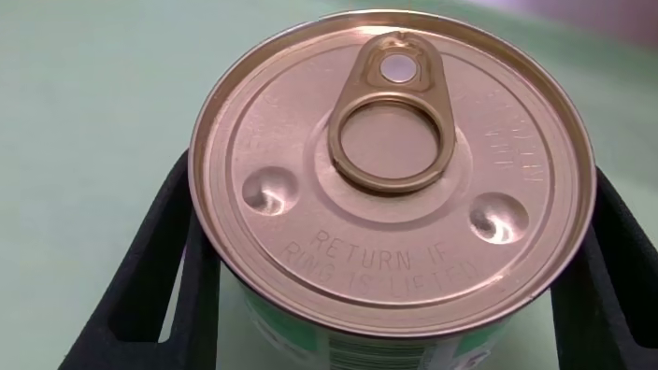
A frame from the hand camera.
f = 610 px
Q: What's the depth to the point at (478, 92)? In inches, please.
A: Somewhere near 4.3 inches.
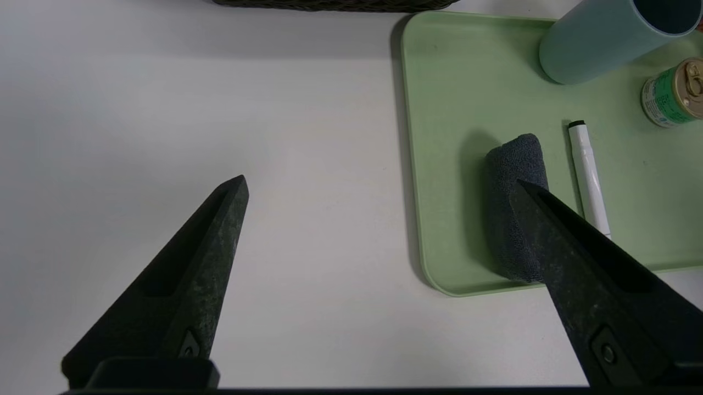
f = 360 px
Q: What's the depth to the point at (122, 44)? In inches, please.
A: Somewhere near 11.3 inches.
